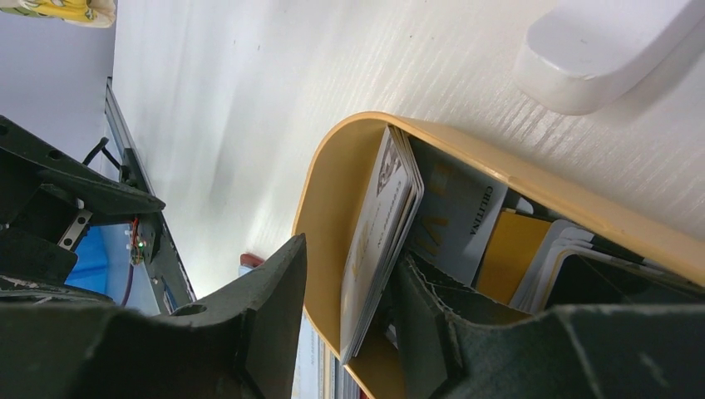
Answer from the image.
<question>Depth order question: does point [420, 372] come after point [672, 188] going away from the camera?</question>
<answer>Nope</answer>
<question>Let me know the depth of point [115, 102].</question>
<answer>~64.8 centimeters</answer>
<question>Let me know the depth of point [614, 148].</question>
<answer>~11.3 centimeters</answer>
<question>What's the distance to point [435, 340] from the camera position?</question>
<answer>~6.6 centimeters</answer>
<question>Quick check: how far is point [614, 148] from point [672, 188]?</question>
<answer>~1.9 centimeters</answer>
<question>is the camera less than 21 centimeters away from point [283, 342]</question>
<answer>Yep</answer>
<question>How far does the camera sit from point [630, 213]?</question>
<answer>~10.6 centimeters</answer>
